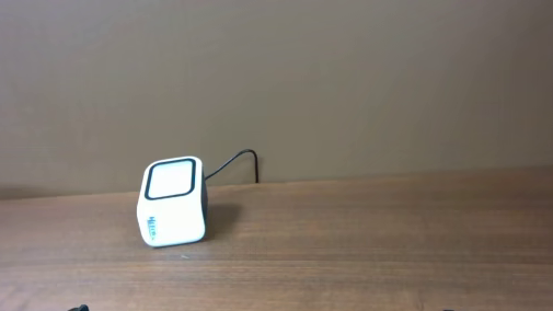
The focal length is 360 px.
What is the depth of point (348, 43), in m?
0.519
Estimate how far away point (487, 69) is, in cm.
50.7
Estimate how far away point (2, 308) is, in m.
0.422
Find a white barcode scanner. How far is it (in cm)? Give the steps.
Pixel: (171, 209)
Endpoints: (137, 206), (206, 197)
Span in the image = sqrt((206 - 137)^2 + (206 - 197)^2) = 70 px
Physical span ≈ 9.5 cm
Depth = focal length * physical span / span in the image = 360 * 9.5 / 70 = 48.9 cm
